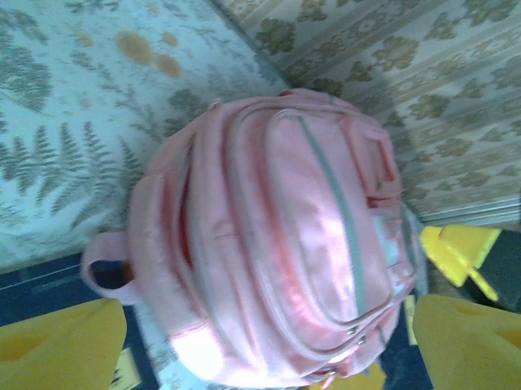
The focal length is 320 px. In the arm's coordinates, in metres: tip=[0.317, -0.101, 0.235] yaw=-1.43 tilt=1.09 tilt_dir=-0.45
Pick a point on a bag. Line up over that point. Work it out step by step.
Bag: pixel (277, 236)
Where the gripper would land: (54, 317)
Offset right in the picture ≈ 0.136 m
Offset up in the picture ≈ 0.068 m
Picture right, in the arm's axes = (cos(yaw), sin(yaw)) = (cos(-1.43), sin(-1.43)) = (0.140, -0.990)
Picture up, in the arm's axes = (-sin(yaw), cos(yaw)) = (0.990, 0.140)
Move = offset right × picture right + offset up × picture up = 0.136 × (0.140, -0.990) + 0.068 × (0.990, 0.140) = (0.086, -0.125) m
New position = tip + move = (0.317, -0.101) + (0.086, -0.125) = (0.403, -0.226) m
Length of the move = √(0.086² + (-0.125)²) = 0.152 m
Lined up already (within 0.02 m)? 0.152 ≥ 0.02, so no
